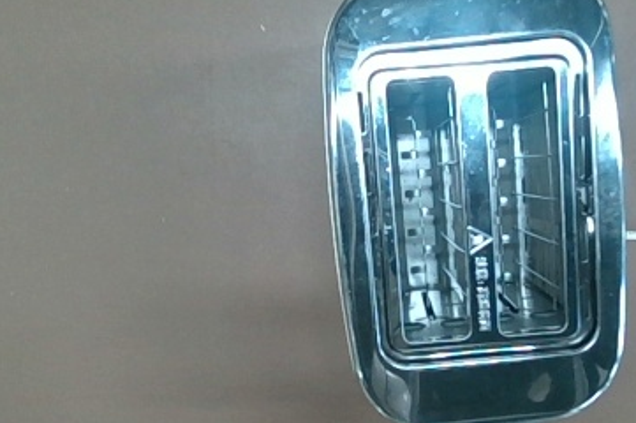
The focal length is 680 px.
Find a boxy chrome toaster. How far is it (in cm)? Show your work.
Pixel: (474, 140)
Endpoints: (331, 206), (621, 184)
Apparent size = √((621 − 331)² + (206 − 184)²) = 291 px
Actual size ≈ 15.3 cm
Depth = focal length × actual size ÷ apparent size = 680 × 15.3 ÷ 291 = 35.8 cm
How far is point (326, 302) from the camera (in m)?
0.554
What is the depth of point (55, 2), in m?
0.522
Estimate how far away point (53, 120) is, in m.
0.535
